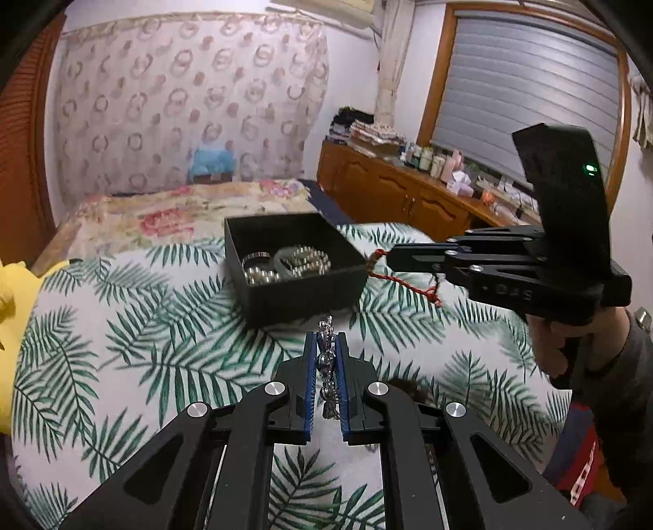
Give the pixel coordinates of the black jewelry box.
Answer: x=302, y=294
